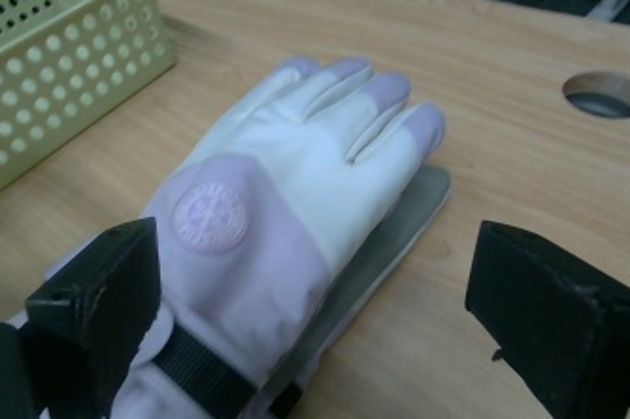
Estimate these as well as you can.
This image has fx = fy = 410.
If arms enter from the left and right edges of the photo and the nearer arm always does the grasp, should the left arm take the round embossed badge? yes
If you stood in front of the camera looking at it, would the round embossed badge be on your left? no
